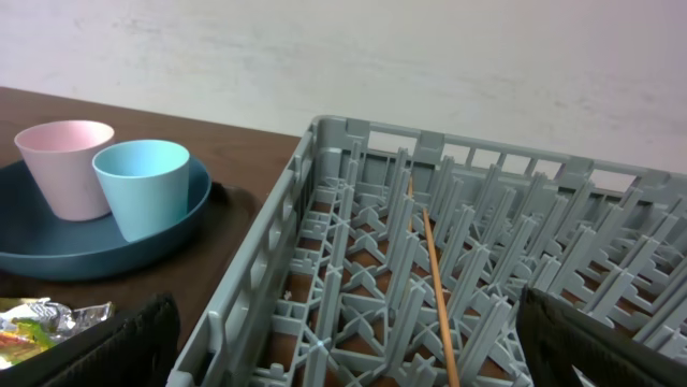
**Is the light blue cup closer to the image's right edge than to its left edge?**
no

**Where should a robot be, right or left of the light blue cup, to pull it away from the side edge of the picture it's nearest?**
right

